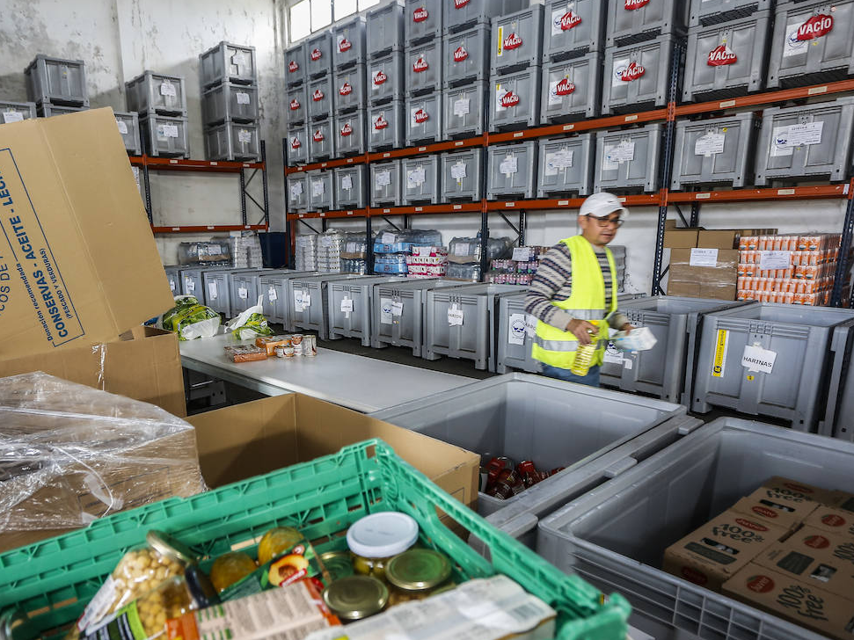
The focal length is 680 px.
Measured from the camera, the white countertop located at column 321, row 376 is 10 feet away.
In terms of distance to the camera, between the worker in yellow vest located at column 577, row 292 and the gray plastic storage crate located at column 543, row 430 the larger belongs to the worker in yellow vest.
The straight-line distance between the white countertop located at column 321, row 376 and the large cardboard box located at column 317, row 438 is 3 feet.
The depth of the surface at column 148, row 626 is 4 feet.
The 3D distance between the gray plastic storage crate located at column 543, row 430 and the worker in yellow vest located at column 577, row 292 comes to 3 feet.
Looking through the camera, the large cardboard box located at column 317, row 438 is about 7 feet away.
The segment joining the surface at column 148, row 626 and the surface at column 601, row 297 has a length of 8 feet.
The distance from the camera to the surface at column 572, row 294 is 10 feet.
